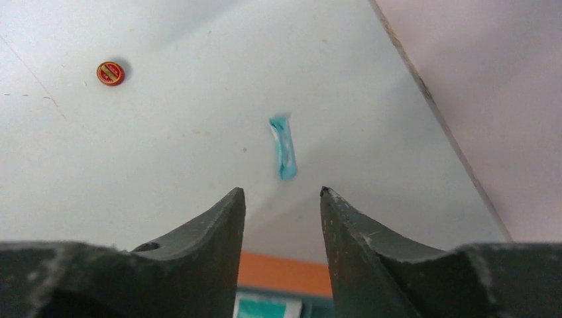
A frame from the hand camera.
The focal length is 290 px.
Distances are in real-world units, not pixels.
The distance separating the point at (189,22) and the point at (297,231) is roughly 0.279 metres.
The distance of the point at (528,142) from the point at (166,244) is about 0.374 metres.
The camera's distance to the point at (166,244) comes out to 0.076 metres.
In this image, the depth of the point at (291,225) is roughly 0.343 metres.
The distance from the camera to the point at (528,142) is 0.302 metres.
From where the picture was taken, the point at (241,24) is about 0.343 metres away.
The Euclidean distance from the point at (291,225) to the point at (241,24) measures 0.250 metres.
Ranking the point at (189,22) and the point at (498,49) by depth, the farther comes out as the point at (189,22).
